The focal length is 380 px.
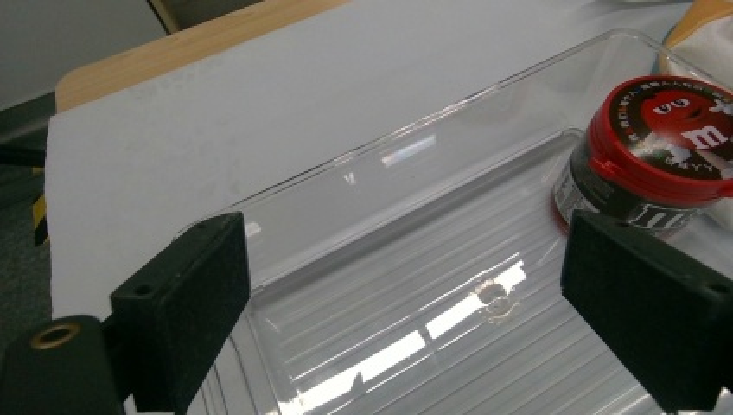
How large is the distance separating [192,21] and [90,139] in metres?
1.45

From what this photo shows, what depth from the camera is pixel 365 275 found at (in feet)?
0.73

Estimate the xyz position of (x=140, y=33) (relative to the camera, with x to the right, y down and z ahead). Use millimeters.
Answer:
(-744, -573, 1224)

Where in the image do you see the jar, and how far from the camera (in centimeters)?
(656,159), 15.4 centimeters

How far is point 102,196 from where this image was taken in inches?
10.79

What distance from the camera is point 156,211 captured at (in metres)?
0.26

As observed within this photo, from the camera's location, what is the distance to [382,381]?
19.1 centimetres

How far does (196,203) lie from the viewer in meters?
0.26

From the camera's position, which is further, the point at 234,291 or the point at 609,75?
the point at 609,75

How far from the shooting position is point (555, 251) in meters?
0.22

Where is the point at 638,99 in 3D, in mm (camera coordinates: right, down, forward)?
(124, -49, 170)

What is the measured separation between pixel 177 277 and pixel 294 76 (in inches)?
11.20

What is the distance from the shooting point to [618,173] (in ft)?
0.54

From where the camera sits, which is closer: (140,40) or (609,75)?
(609,75)

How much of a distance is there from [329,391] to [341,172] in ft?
0.46

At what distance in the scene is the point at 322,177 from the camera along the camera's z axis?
0.26 meters

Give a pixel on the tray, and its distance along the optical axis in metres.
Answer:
(415, 286), 0.216 metres

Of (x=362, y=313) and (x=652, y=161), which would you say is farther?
(x=362, y=313)

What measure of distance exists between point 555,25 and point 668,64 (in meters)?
0.14
